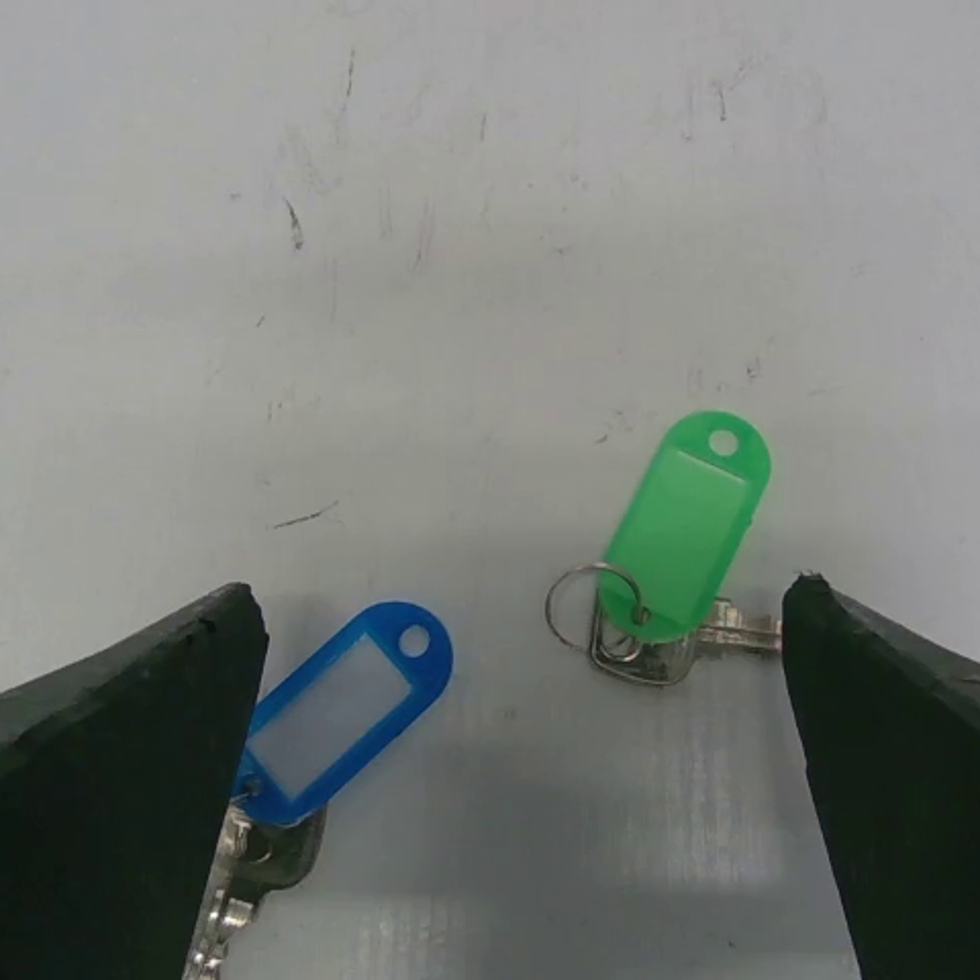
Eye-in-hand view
[request] Which is nearer to bumping into the top border of the picture: the blue-tagged key at (372, 678) or the green tag at (697, 495)?
[reply] The green tag.
[request] Of the green tag at (697, 495) or the blue-tagged key at (372, 678), which would a left-moving sweep hit last?
[reply] The blue-tagged key.
[request] If the blue-tagged key at (372, 678) slid into the green tag at (697, 495), which way would the green tag at (697, 495) get knocked from the camera's view, left or right?
[reply] Right.
